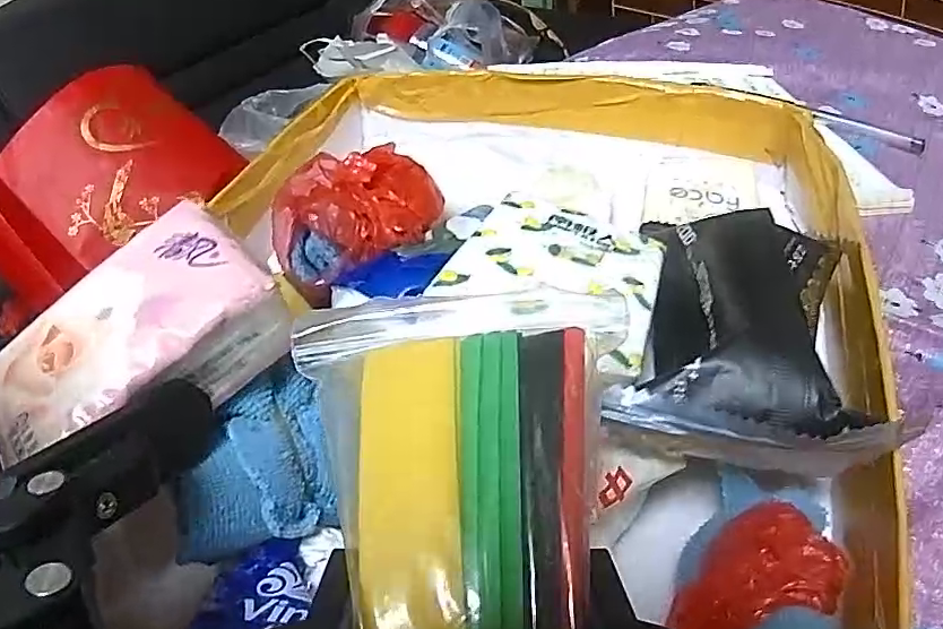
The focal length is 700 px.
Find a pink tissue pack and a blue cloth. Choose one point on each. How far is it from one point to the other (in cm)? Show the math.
Pink tissue pack: pixel (178, 303), depth ≈ 14.2 cm
Blue cloth: pixel (260, 482), depth ≈ 15.3 cm
Difference in the image plane ≈ 4.3 cm
Depth difference = 15.3 - 14.2 = 1.1 cm
Straight-line distance = sqrt(difference in the image plane^2 + depth difference^2) = sqrt(4.3^2 + 1.1^2) = 4.4 cm
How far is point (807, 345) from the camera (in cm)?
14.3
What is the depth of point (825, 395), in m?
0.134
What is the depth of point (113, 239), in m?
0.606
